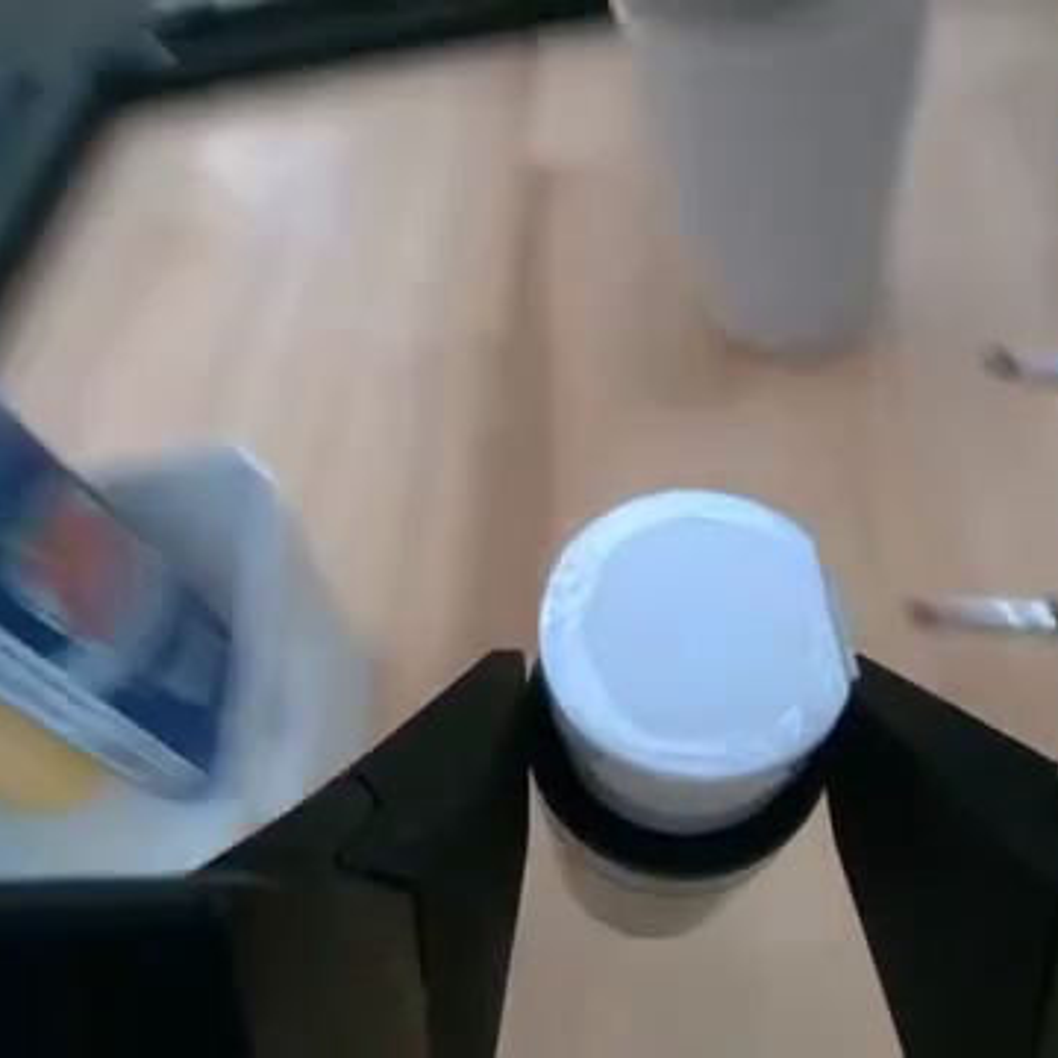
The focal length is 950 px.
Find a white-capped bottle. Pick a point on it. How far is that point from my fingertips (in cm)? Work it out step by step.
Where the fingertips would meet: at (681, 703), depth: about 11.0 cm
White-capped bottle: at (686, 674), depth: about 8.0 cm
Ahead = object depth - fingertip depth = 8.0 - 11.0 = -3.0 cm
Right of the fingertips: about -0.2 cm
Down from the fingertips: about -0.8 cm
Straight-line distance = sqrt(ahead^2 + right^2 + down^2) = sqrt((-3.0)^2 + (-0.2)^2 + (-0.8)^2) = 3.1 cm
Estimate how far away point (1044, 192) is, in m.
0.350
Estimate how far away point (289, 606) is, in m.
0.233
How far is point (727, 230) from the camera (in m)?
0.279
